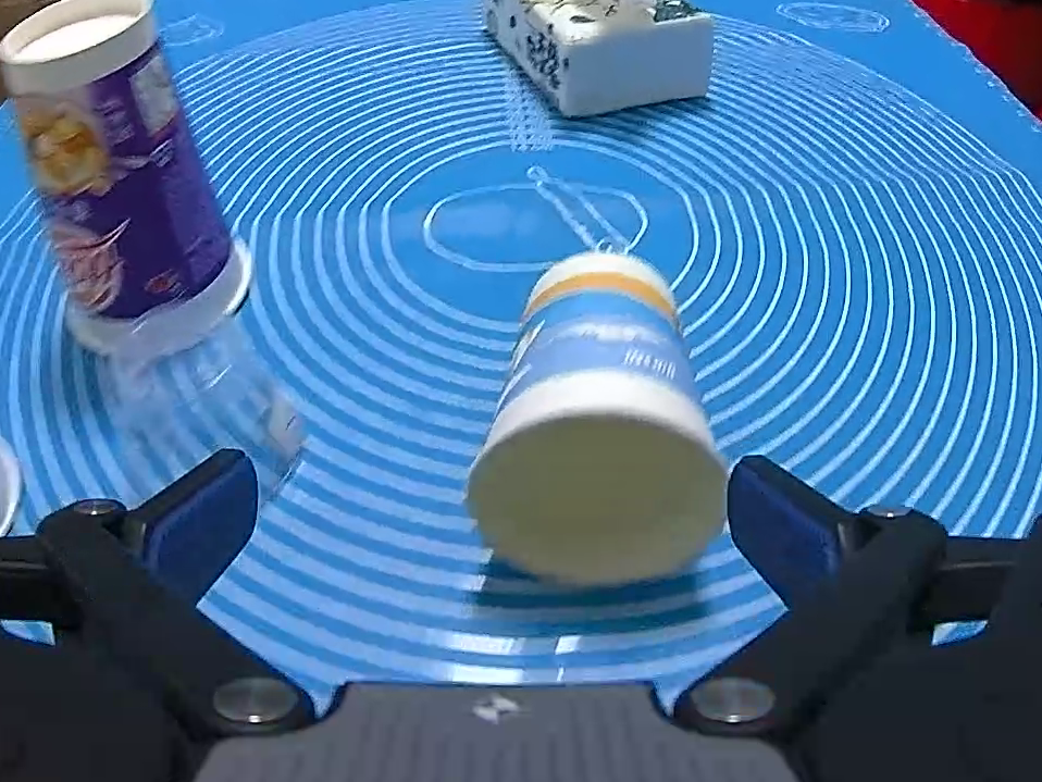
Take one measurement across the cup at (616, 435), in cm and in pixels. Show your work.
Actual size ~ 9.5 cm
Opposite edges: (566, 585), (667, 286)
Apparent size = sqrt((667 - 566)**2 + (585 - 286)**2) = 316 px
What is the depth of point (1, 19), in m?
0.909
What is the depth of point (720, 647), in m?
0.203
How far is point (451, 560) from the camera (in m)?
0.228
